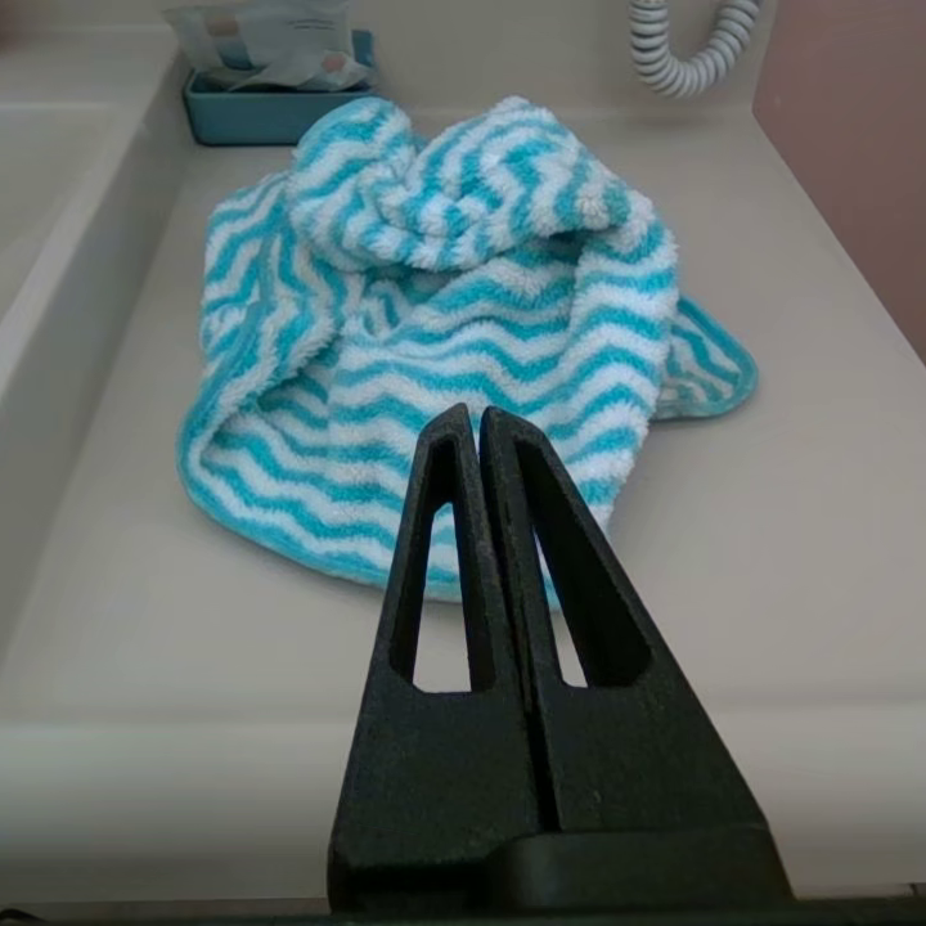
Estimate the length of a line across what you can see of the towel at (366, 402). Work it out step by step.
Actual size ≈ 19.1 cm
Edge pixels: (222, 523), (627, 185)
Size in pixels = √((627 - 222)² + (523 - 185)²) = 528 px
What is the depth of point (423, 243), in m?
0.319
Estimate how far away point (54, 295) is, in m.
0.326
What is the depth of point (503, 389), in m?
0.318
